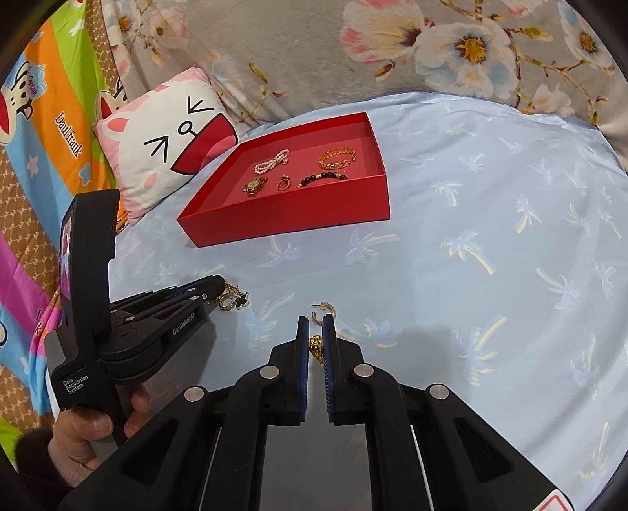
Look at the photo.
Say how far the spot at (x=220, y=362) is from the spot at (x=236, y=414).
[a] 37.0 cm
[b] 22.2 cm
[c] 8.0 cm
[d] 13.3 cm
[d] 13.3 cm
Estimate the distance that separates the spot at (x=333, y=397) and the spot at (x=488, y=225).
[a] 21.3 cm
[b] 10.2 cm
[a] 21.3 cm
I want to know how far the spot at (x=179, y=147) is from the spot at (x=322, y=161).
[a] 18.9 cm
[b] 35.5 cm
[b] 35.5 cm
Tell me how far into the scene the spot at (x=333, y=397) sits, measured from the camera.
[a] 6.7 cm
[b] 11.3 cm
[c] 2.3 cm
[d] 4.0 cm
[a] 6.7 cm
Depth check: which is nearer the camera, the spot at (x=488, y=225) or the spot at (x=327, y=469)?
[a] the spot at (x=488, y=225)
[b] the spot at (x=327, y=469)
[b] the spot at (x=327, y=469)
the depth at the spot at (x=179, y=147)?
[a] 75.5 cm
[b] 44.7 cm
[b] 44.7 cm
Compare the depth of the spot at (x=322, y=161) and the spot at (x=220, y=362). Which is farther?
[a] the spot at (x=220, y=362)
[b] the spot at (x=322, y=161)
[b] the spot at (x=322, y=161)
what is distance of the spot at (x=236, y=414) to the camera
[a] 11.0 cm
[b] 1.3 cm
[c] 5.4 cm
[d] 2.7 cm
[c] 5.4 cm
